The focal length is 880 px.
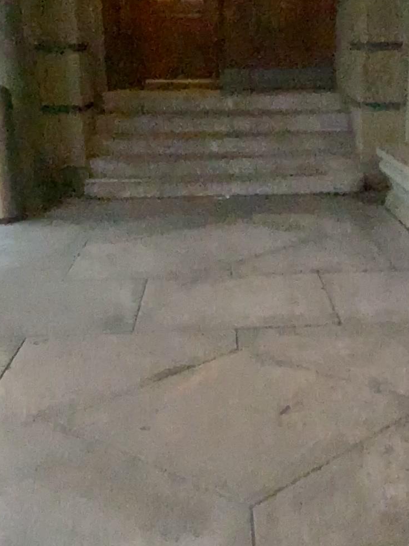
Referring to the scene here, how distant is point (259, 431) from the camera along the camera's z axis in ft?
9.98

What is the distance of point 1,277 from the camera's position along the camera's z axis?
16.3 ft

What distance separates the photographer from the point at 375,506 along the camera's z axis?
8.20 ft

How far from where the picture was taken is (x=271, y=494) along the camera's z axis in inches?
103

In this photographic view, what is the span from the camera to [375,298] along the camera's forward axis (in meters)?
4.39

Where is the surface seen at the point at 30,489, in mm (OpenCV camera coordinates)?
(-525, 657, 2720)

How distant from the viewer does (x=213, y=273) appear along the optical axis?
4.90 metres

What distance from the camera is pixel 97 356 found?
12.5ft

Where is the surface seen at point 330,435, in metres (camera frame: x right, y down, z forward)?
(0.43, 0.55, 2.97)

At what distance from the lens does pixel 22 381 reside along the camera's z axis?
357 cm

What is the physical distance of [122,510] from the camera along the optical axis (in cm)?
257
